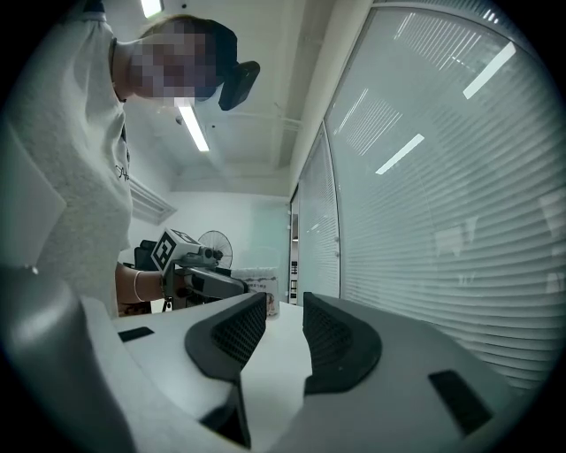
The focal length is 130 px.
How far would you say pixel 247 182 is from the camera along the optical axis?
9.938 ft

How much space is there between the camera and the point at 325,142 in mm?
1126

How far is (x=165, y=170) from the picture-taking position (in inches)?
99.62

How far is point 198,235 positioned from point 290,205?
6.984ft

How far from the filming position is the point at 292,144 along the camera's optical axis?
269.0cm

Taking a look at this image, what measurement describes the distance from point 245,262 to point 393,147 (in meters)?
2.68

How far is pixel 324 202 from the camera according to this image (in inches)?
43.60

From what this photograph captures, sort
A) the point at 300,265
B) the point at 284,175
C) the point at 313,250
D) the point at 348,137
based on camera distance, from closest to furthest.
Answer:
the point at 348,137 → the point at 313,250 → the point at 300,265 → the point at 284,175

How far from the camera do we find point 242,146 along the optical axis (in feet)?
8.78

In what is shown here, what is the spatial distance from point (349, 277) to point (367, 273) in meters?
0.15

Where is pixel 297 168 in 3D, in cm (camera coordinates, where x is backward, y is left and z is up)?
(-218.3, -22.5, 101.6)

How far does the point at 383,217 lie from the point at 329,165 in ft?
2.38

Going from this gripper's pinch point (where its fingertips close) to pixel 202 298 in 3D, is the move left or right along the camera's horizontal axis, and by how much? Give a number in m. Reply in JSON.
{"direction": "left", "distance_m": 0.121}

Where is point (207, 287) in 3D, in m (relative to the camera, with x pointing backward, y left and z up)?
(-0.156, 0.103, -0.079)

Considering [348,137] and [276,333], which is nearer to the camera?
[276,333]

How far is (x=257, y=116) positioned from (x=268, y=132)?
18.57 inches

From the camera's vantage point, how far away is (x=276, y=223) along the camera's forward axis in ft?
9.28

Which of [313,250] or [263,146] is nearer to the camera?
[313,250]

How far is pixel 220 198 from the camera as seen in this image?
9.386 feet

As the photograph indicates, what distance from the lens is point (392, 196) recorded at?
0.43 meters

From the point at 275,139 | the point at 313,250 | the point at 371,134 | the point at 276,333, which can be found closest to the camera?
the point at 276,333

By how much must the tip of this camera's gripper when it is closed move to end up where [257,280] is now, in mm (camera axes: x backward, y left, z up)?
(-66, 29, -19)

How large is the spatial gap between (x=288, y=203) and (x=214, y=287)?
2.90 meters

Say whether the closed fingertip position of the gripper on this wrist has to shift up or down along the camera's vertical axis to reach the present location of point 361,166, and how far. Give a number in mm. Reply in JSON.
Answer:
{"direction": "up", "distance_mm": 378}

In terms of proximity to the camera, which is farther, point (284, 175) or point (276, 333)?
point (284, 175)

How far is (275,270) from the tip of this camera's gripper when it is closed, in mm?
73

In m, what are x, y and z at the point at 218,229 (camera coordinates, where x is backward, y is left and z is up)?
(-2.680, 1.394, -0.041)
